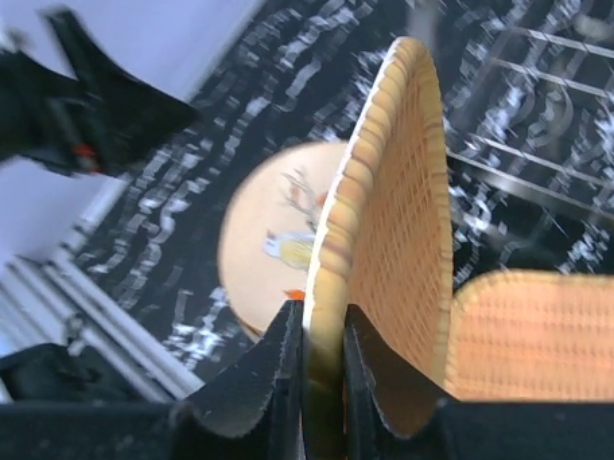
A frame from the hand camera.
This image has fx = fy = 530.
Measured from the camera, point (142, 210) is 26.9 inches away.
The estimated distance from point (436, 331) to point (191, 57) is 25.0 inches.
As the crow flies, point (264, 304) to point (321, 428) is 15.5 inches.
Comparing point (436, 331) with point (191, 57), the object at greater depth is point (191, 57).
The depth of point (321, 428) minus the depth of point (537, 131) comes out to -15.8 inches.
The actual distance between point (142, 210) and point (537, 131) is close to 18.7 inches.
